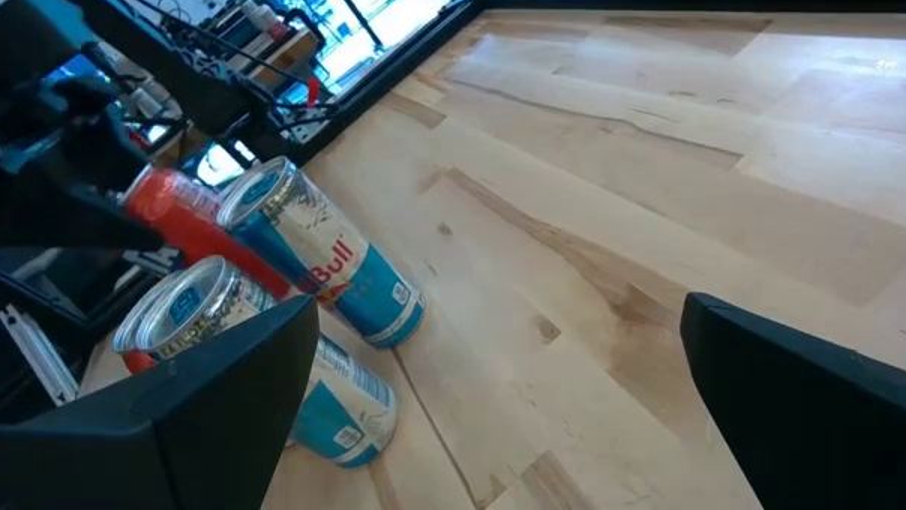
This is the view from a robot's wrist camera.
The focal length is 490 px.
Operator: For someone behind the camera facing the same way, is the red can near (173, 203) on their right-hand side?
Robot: no
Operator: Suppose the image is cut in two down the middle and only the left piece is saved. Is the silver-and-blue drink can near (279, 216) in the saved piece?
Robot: yes
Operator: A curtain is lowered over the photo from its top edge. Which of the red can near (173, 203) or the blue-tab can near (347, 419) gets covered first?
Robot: the red can
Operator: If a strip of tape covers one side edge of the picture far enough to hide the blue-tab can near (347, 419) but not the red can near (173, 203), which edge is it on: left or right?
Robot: right
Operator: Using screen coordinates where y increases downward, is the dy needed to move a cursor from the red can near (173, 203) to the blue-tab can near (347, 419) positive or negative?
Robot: positive
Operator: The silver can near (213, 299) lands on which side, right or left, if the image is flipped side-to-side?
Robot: right
